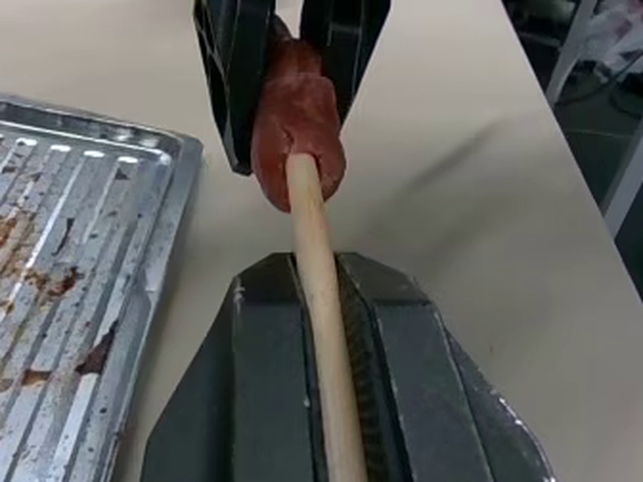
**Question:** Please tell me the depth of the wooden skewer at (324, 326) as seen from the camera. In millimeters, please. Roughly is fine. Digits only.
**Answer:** 83

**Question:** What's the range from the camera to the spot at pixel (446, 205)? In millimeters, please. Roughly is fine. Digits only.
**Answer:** 288

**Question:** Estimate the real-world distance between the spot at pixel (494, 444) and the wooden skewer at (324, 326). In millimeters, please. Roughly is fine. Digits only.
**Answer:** 24

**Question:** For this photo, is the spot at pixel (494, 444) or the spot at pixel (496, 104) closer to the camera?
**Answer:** spot at pixel (494, 444)

